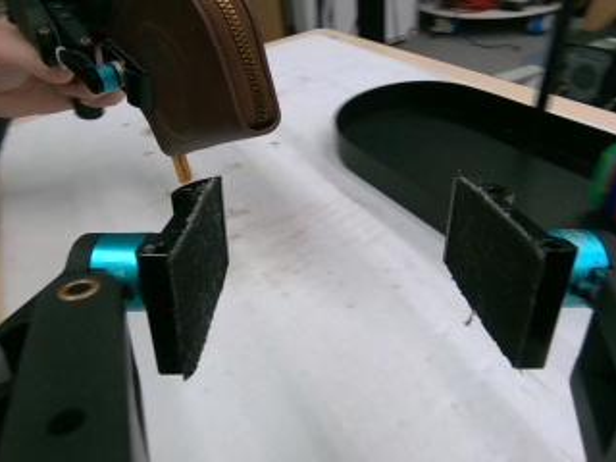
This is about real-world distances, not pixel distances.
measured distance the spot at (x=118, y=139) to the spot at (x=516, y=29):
291.9 centimetres
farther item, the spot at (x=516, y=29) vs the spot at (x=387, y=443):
The spot at (x=516, y=29)
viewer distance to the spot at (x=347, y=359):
22.8 centimetres
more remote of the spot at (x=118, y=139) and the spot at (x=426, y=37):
The spot at (x=426, y=37)
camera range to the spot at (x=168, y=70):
21.6 centimetres
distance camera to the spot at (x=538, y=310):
7.8 centimetres
